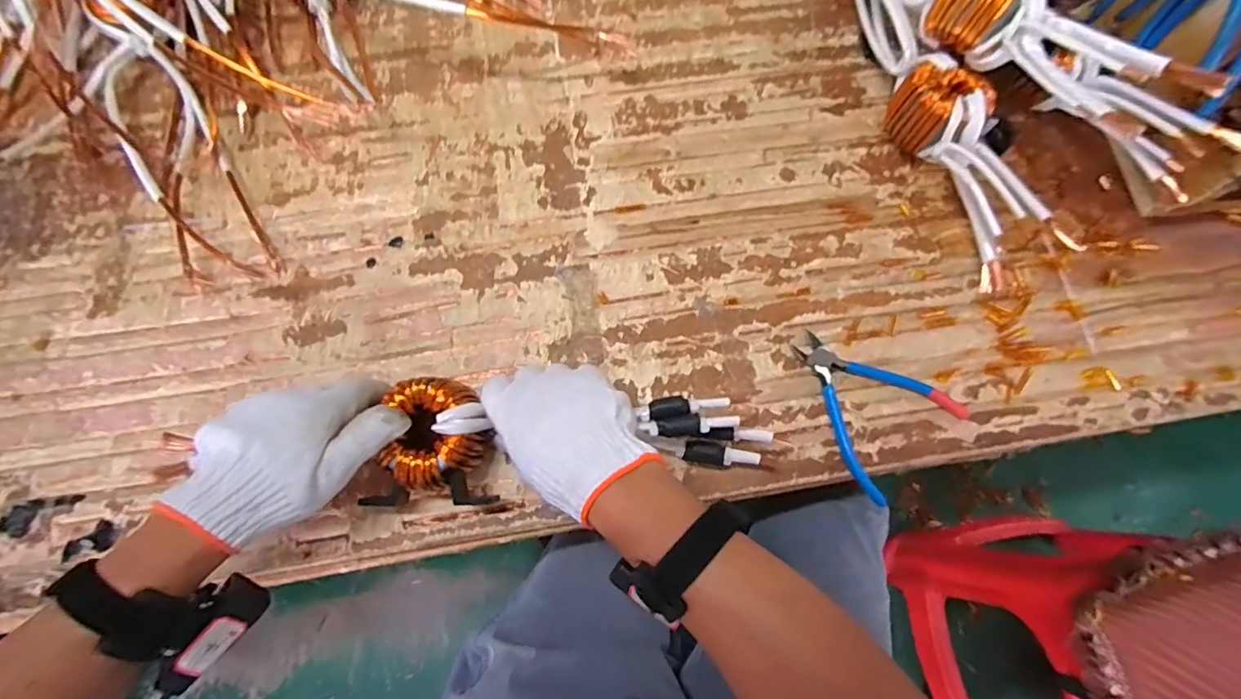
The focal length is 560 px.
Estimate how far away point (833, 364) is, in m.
0.474
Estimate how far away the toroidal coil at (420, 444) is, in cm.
42.8
